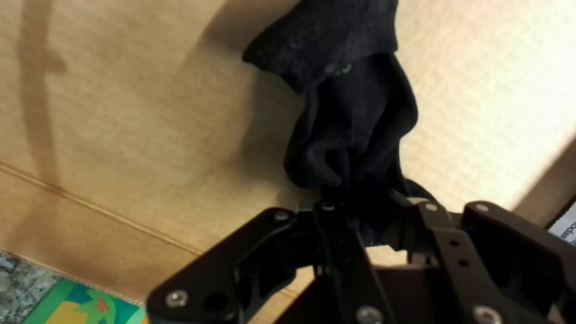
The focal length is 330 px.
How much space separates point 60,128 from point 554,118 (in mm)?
234

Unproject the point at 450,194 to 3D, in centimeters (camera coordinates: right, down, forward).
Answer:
(8.3, 1.7, 17.2)

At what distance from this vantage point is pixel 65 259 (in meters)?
0.13

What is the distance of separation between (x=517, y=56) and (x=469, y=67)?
0.074 feet

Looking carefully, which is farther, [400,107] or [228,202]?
[228,202]

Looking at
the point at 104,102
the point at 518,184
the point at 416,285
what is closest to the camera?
the point at 416,285

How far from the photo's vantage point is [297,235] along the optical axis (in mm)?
119

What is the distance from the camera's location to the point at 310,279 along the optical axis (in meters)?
0.18

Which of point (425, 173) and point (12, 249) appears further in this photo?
point (425, 173)

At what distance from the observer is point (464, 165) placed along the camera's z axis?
16.7 centimetres

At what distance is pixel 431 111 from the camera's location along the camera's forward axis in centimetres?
15.8

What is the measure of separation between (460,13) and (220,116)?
11.6 centimetres

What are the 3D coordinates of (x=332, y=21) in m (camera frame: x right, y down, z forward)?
(0.016, -0.054, 0.127)

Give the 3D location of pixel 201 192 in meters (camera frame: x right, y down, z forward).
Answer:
(-0.044, 0.015, 0.163)

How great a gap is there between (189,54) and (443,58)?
11.4 centimetres

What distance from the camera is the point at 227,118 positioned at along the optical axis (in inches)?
6.03

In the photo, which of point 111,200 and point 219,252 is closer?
point 219,252

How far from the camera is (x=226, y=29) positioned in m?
0.14

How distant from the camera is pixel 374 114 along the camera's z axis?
0.14 metres

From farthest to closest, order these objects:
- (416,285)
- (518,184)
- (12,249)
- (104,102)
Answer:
1. (518,184)
2. (104,102)
3. (12,249)
4. (416,285)

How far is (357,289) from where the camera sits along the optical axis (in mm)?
76

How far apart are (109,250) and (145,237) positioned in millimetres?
17

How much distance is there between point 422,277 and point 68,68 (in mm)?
159
